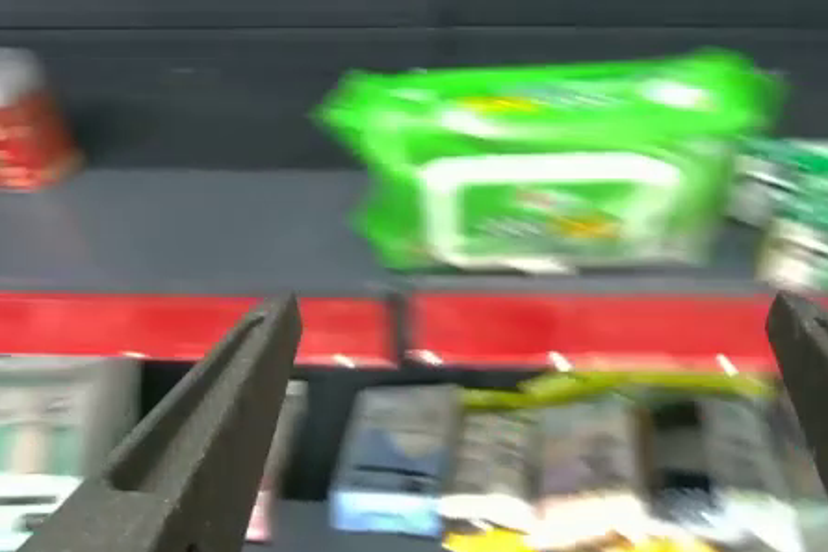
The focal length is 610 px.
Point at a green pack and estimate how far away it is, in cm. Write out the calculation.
Position in the image: (550, 168)
Opposite edges: (547, 68), (559, 267)
Apparent span = sqrt((559 - 547)^2 + (267 - 68)^2) = 199 px
Actual span ≈ 10.0 cm
Depth = focal length * actual span / apparent span = 610 * 10.0 / 199 = 30.7 cm
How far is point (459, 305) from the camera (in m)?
0.333
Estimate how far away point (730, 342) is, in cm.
33.0
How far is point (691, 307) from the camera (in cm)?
32.6
